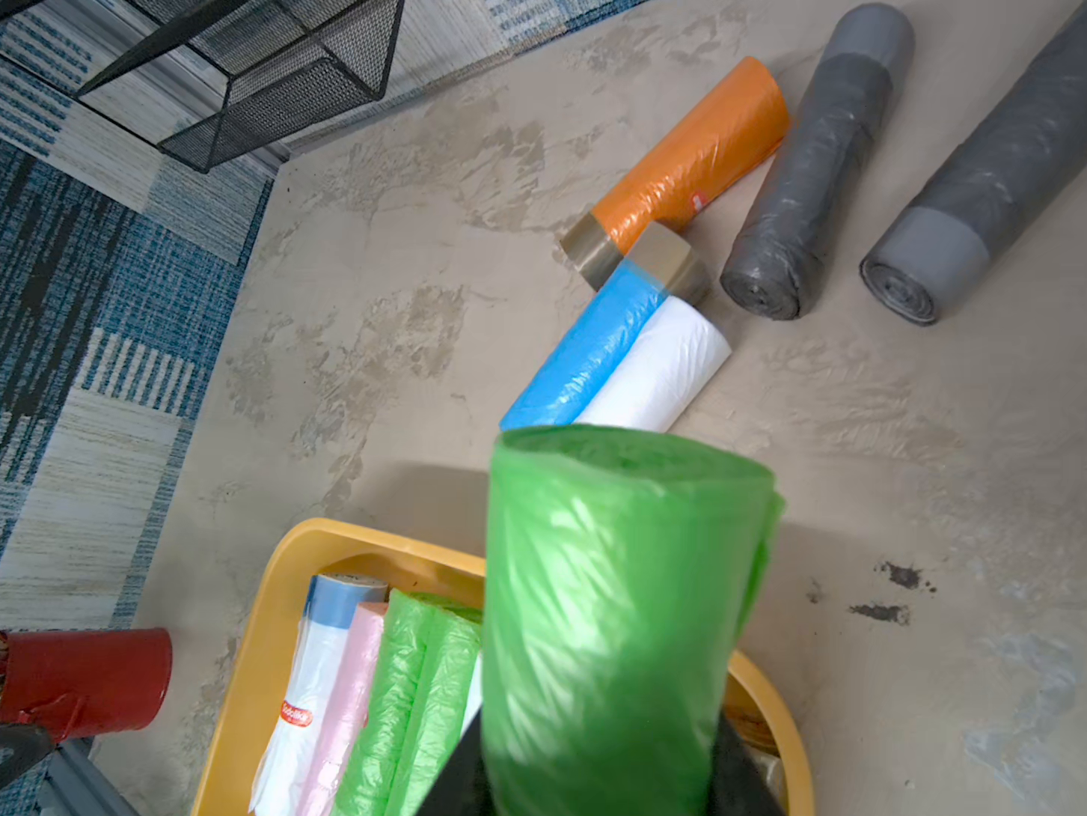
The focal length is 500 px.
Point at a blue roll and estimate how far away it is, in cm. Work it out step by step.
Pixel: (598, 341)
Opposite edges: (560, 340), (609, 376)
Size in the image = √((609 - 560)² + (376 - 340)²) = 61 px
Actual size ≈ 3.9 cm
Depth = focal length × actual size / size in the image = 500 × 3.9 / 61 = 32.0 cm
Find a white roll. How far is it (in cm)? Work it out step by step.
Pixel: (677, 353)
Opposite edges: (624, 356), (687, 406)
Size in the image = √((687 - 624)² + (406 - 356)²) = 80 px
Actual size ≈ 4.4 cm
Depth = focal length × actual size / size in the image = 500 × 4.4 / 80 = 27.5 cm
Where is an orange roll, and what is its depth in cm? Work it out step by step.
Pixel: (732, 129)
Opposite edges: (652, 149), (706, 204)
Size in the image = √((706 - 652)² + (204 - 149)²) = 77 px
Actual size ≈ 4.5 cm
Depth = focal length × actual size / size in the image = 500 × 4.5 / 77 = 29.2 cm
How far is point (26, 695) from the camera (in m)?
0.43
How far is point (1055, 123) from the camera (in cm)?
20.8
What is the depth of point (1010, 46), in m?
0.27
